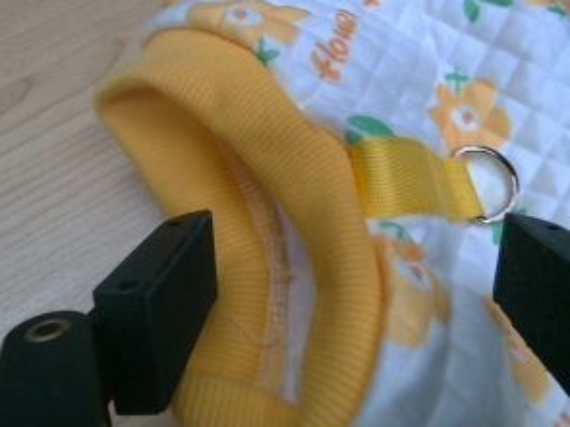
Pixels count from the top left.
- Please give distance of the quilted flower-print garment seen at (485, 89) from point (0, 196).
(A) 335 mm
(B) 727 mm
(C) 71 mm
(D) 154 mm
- D
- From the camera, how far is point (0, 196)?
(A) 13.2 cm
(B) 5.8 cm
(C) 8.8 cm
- A
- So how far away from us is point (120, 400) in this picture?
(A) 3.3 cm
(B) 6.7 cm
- B
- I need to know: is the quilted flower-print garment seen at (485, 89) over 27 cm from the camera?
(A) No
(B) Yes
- A
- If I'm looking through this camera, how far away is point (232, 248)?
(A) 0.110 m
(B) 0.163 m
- A
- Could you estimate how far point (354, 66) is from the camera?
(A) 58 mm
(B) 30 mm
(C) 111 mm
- C
